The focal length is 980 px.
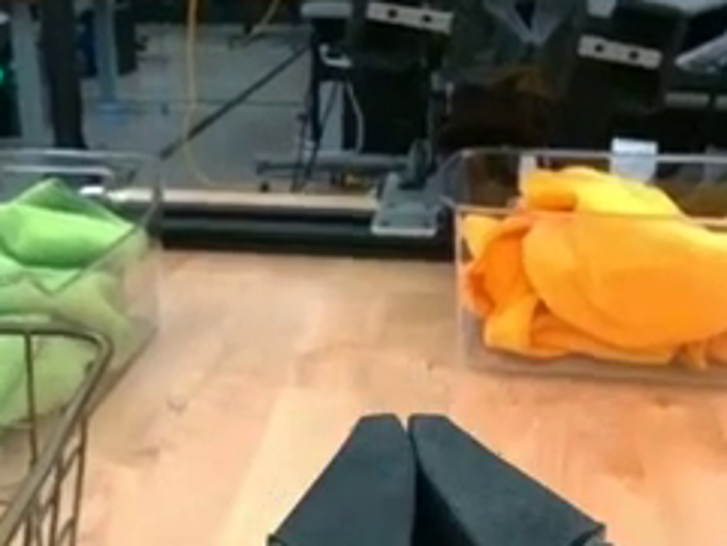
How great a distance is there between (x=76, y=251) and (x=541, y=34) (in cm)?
30.7

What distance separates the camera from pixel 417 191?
85.5cm

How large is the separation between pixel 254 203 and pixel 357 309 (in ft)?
0.724

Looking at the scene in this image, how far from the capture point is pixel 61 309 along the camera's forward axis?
522 millimetres

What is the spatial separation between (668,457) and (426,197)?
0.390 metres

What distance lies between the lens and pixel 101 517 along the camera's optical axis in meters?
0.433

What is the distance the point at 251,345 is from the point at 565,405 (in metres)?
0.199

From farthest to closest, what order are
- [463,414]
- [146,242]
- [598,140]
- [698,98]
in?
[698,98], [598,140], [146,242], [463,414]

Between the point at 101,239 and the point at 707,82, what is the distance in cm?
76.7

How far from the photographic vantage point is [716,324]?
21.97 inches

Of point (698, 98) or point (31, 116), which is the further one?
point (31, 116)

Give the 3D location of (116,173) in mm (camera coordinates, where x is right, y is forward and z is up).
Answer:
(-168, 655, 67)

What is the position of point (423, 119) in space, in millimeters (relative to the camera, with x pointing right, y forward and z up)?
(43, 720, 111)

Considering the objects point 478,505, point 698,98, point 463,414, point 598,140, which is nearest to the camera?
point 478,505

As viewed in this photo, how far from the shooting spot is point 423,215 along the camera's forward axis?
31.41 inches

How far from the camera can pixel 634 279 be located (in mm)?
552

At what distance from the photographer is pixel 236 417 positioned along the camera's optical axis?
0.528 m

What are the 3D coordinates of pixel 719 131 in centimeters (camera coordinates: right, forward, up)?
(39.1, 110.5, 15.5)

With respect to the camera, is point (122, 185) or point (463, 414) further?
point (122, 185)

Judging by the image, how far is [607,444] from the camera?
1.658 ft

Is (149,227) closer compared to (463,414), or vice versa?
(463,414)

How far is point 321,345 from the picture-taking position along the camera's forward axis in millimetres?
620

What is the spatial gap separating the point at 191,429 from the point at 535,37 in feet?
0.933
